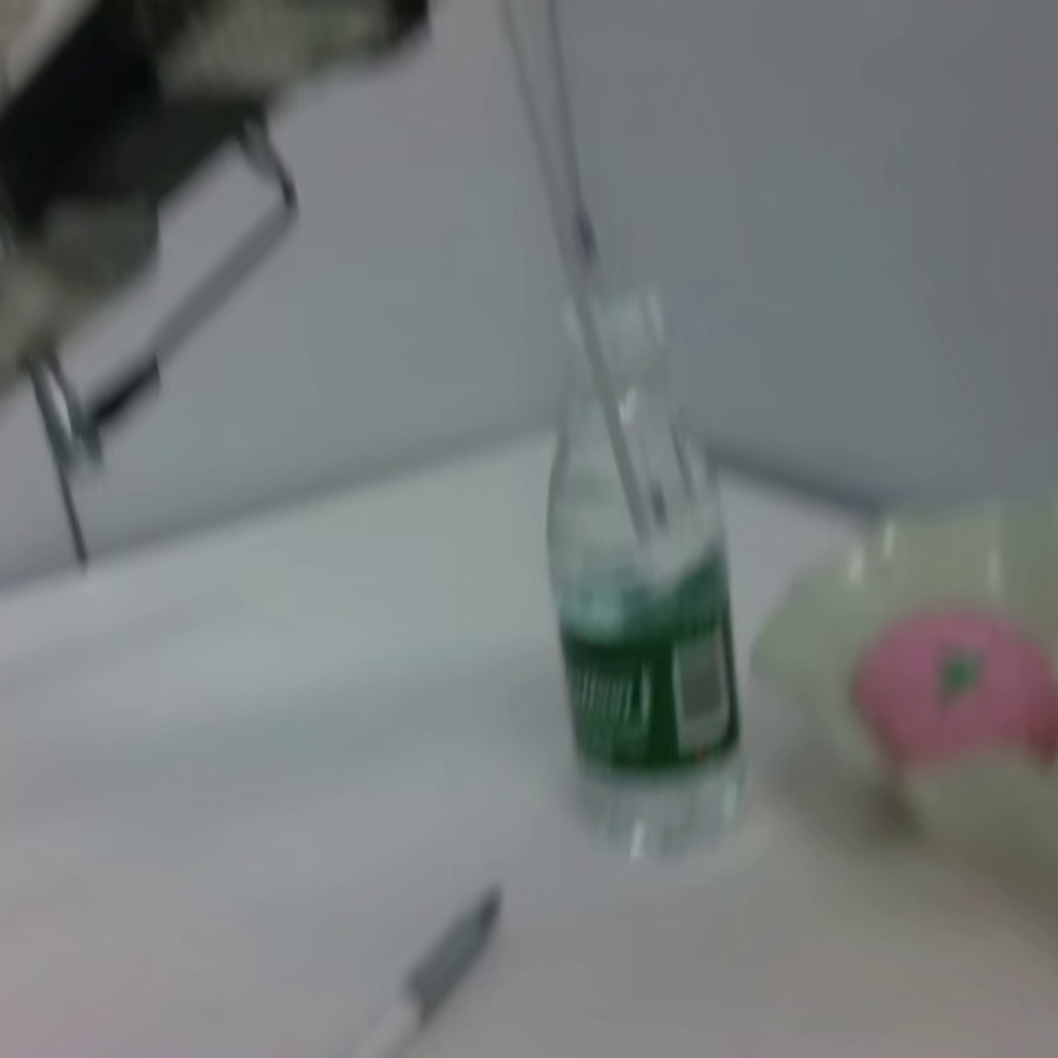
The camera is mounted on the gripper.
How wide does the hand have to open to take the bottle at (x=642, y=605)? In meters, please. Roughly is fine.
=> I'd say 0.06 m.
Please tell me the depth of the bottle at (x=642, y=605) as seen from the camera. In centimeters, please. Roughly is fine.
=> Its depth is about 43 cm.
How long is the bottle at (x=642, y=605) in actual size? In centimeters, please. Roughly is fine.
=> About 19 cm.
